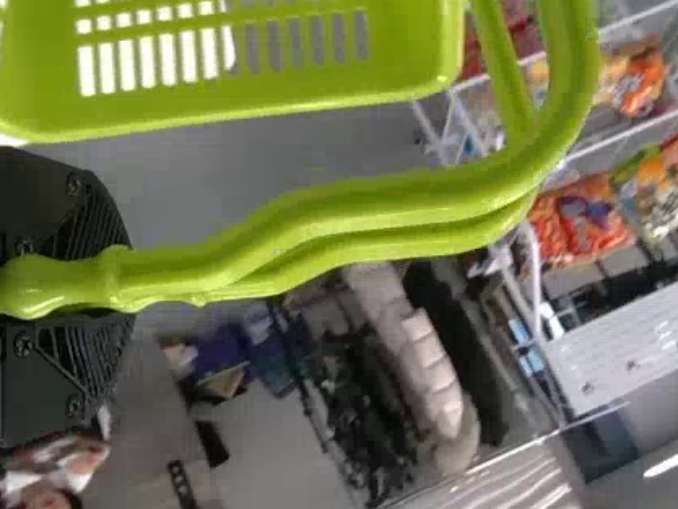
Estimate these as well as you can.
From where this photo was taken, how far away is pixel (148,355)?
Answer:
Close to 3.93m.
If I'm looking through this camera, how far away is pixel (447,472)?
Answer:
Looks like 3.33m.
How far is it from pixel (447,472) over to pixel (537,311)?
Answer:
Looks like 2.07m.
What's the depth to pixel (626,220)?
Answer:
1.67m.
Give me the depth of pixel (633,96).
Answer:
Depth: 1.71m.
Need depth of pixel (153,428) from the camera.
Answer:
Somewhere near 3.79m.
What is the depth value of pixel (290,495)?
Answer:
Around 4.79m.
